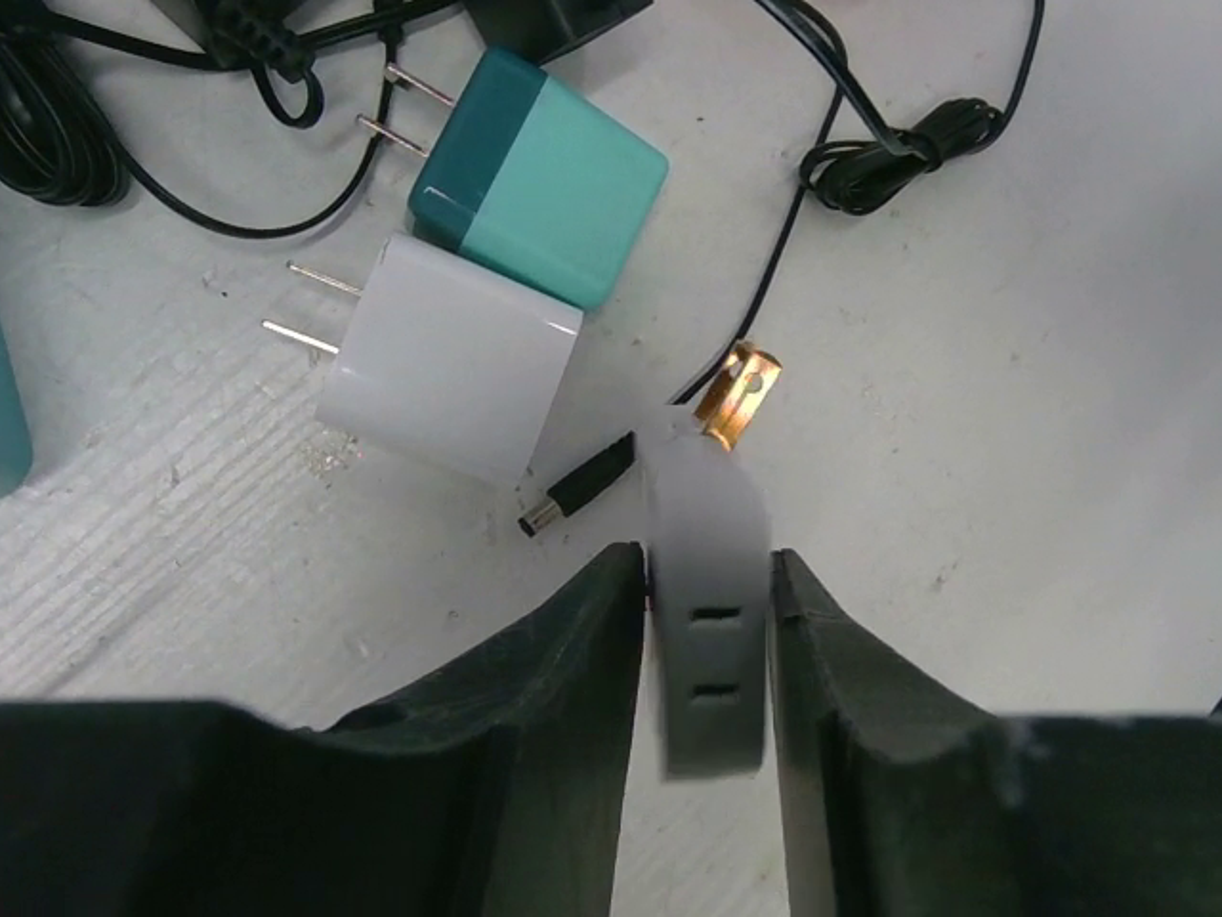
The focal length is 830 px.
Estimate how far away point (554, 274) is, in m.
0.175
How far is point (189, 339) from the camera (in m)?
0.170
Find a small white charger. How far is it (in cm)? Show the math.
Location: (453, 352)
Opposite edges: (377, 442), (452, 254)
Size in the image = √((452 - 377)² + (442 - 254)²) = 202 px
True size ≈ 4.1 cm
Distance from the camera = focal length × true size / size in the image = 830 × 4.1 / 202 = 16.8 cm
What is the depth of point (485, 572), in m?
0.194
